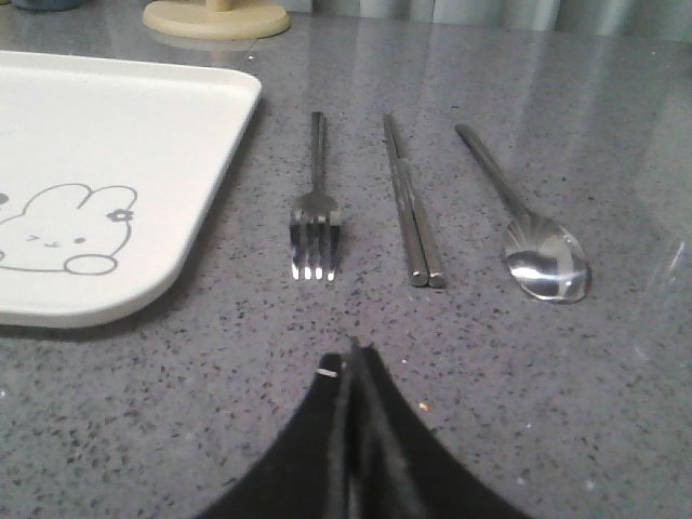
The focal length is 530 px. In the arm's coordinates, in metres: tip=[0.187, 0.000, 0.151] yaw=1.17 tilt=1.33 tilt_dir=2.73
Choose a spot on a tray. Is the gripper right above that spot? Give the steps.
Tray: pixel (88, 174)
Spot straight below the gripper: (351, 513)
Offset right in the image ≈ -0.134 m
Offset up in the image ≈ 0.173 m
Image right, in the arm's axes = (cos(yaw), sin(yaw)) = (cos(1.17), sin(1.17)) = (0.390, 0.921)
Image up, in the arm's axes = (-sin(yaw), cos(yaw)) = (-0.921, 0.390)
Move = offset right × image right + offset up × image up = -0.134 × (0.390, 0.921) + 0.173 × (-0.921, 0.390) = (-0.212, -0.056) m
Target = tip + move = (0.187, 0.000) + (-0.212, -0.056) = (-0.025, -0.056) m
Distance to move = √((-0.212)² + (-0.056)²) = 0.219 m
Lined up (within 0.02 m)? 0.219 ≥ 0.02, so no
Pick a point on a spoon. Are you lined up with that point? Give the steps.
Spoon: pixel (530, 227)
Spot straight below the gripper: (351, 513)
Offset right in the image ≈ 0.090 m
Offset up in the image ≈ 0.146 m
Image right, in the arm's axes = (cos(yaw), sin(yaw)) = (cos(1.17), sin(1.17)) = (0.390, 0.921)
Image up, in the arm's axes = (-sin(yaw), cos(yaw)) = (-0.921, 0.390)
Move = offset right × image right + offset up × image up = 0.090 × (0.390, 0.921) + 0.146 × (-0.921, 0.390) = (-0.099, 0.140) m
Target = tip + move = (0.187, 0.000) + (-0.099, 0.140) = (0.088, 0.140) m
Distance to move = √((-0.099)² + 0.140²) = 0.171 m
Lined up (within 0.02 m)? 0.171 ≥ 0.02, so no
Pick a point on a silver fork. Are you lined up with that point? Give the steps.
Silver fork: pixel (316, 207)
Spot straight below the gripper: (351, 513)
Offset right in the image ≈ -0.015 m
Offset up in the image ≈ 0.132 m
Image right, in the arm's axes = (cos(yaw), sin(yaw)) = (cos(1.17), sin(1.17)) = (0.390, 0.921)
Image up, in the arm's axes = (-sin(yaw), cos(yaw)) = (-0.921, 0.390)
Move = offset right × image right + offset up × image up = -0.015 × (0.390, 0.921) + 0.132 × (-0.921, 0.390) = (-0.127, 0.038) m
Target = tip + move = (0.187, 0.000) + (-0.127, 0.038) = (0.060, 0.038) m
Distance to move = √((-0.127)² + 0.038²) = 0.133 m
Lined up (within 0.02 m)? 0.133 ≥ 0.02, so no
